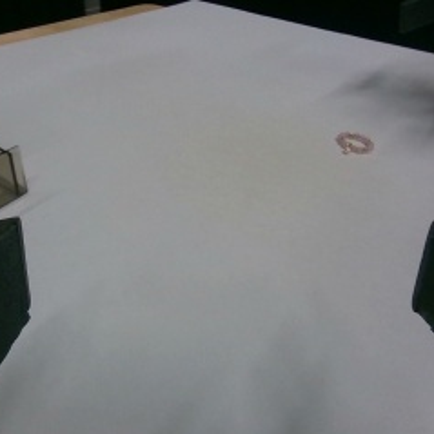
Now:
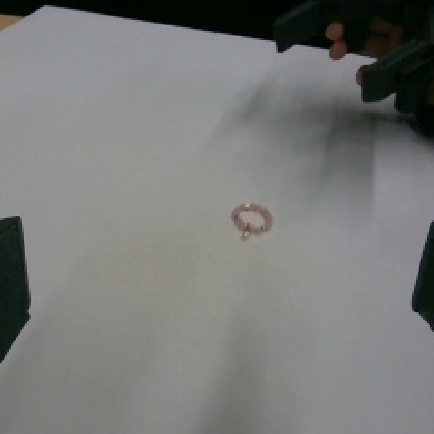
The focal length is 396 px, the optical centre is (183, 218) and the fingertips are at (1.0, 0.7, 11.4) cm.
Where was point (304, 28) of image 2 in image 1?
[428, 12]
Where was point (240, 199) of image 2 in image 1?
[346, 129]
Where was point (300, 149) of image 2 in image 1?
[410, 114]
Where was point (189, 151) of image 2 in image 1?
[305, 97]
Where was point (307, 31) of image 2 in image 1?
[431, 16]
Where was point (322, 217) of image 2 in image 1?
[423, 155]
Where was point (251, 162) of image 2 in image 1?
[360, 112]
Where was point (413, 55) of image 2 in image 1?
out of view
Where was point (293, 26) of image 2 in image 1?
[418, 9]
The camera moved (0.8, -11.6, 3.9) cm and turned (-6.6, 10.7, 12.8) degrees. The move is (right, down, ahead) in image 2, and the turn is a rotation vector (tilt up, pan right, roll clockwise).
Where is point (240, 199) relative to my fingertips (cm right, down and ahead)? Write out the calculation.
Same point in image 1: (346, 129)
Lens distortion: small
Without the rotation = (346, 129) rotated by (6.6, -10.7, -12.8) degrees = (242, 60)
Shift in y = 60 - 199 = -139 px
Pixels from centre = 60 - 218 = -158 px
Depth = (focal length × move down - pixels from centre × move ahead) / shift = (396 × (-11.6) - (-158) × 3.9) / (-139) = (-4593.6 - (-616.2)) / (-139) = -3977.4 / (-139) = 28.6 cm
Right of the camera = (x - centre x) × depth / focal length = (240 - 183) × 28.6 / 396 = 4.1 cm
Down from the camera = (y - centre y) × depth / focal length = (199 - 218) × 28.6 / 396 = -1.4 cm
Offset = (right, down, depth) - fingertips = (4.1, -1.4, 28.6) - (1.0, 0.7, 11.4) = (3.1, -2.1, 17.2) cm
If I closed now, would that point be between the fingertips? no
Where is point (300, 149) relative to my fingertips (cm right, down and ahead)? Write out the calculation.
Same point in image 1: (410, 114)
Lens distortion: small
Without the rotation = (410, 114) rotated by (6.6, -10.7, -12.8) degrees = (296, 35)
Shift in y = 35 - 149 = -114 px
Pixels from centre = 35 - 218 = -183 px
Depth = (focal length × move down - pixels from centre × move ahead) / shift = (396 × (-11.6) - (-183) × 3.9) / (-114) = (-4593.6 - (-713.7)) / (-114) = -3879.9 / (-114) = 34.0 cm
Right of the camera = (x - centre x) × depth / focal length = (300 - 183) × 34.0 / 396 = 10.0 cm
Down from the camera = (y - centre y) × depth / focal length = (149 - 218) × 34.0 / 396 = -5.9 cm
Offset = (right, down, depth) - fingertips = (10.0, -5.9, 34.0) - (1.0, 0.7, 11.4) = (9.0, -6.6, 22.6) cm
If I closed now, would that point be between the fingertips? no
